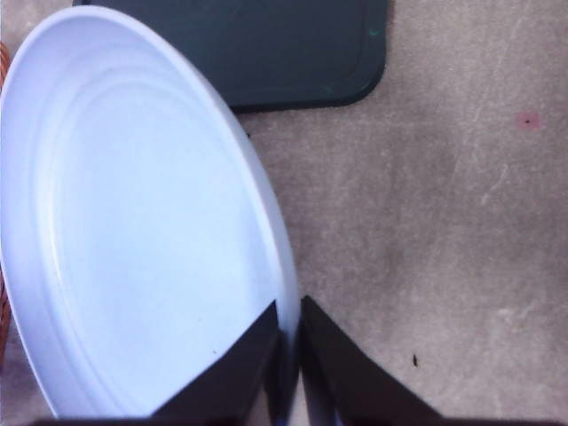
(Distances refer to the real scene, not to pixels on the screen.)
pixel [12, 367] to pixel [275, 273] straight line ... 309 millimeters
pixel of the light blue plate ... [133, 223]
